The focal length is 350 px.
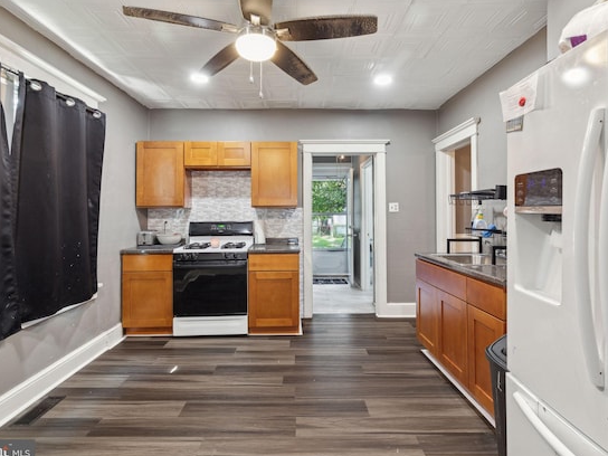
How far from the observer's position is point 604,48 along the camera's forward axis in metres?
0.81

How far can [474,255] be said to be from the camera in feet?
9.47

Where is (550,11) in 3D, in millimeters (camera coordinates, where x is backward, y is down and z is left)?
(-1826, -1176, -1342)

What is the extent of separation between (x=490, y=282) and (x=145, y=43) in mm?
2808

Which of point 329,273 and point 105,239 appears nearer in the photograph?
point 105,239

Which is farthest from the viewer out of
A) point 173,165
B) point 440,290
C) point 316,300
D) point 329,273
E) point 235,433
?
point 329,273

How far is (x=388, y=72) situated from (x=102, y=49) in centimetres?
229

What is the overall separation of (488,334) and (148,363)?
2586 millimetres

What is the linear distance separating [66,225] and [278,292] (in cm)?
187

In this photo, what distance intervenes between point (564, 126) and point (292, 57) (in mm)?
1706

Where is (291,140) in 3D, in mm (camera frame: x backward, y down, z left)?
(-4049, -1029, 145)

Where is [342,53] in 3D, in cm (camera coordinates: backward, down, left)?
(-265, -135, -30)

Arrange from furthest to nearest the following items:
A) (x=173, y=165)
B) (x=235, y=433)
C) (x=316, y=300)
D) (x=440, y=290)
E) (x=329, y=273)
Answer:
(x=329, y=273), (x=316, y=300), (x=173, y=165), (x=440, y=290), (x=235, y=433)

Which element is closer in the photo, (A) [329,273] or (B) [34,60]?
(B) [34,60]

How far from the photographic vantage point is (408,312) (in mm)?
4094

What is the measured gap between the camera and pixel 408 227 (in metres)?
4.12

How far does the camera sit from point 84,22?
2291 millimetres

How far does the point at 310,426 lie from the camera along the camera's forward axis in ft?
6.60

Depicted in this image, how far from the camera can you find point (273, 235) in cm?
412

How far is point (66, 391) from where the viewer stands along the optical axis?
247cm

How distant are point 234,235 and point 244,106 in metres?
1.46

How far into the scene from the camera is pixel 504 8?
205cm

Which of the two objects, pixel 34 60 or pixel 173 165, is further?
pixel 173 165
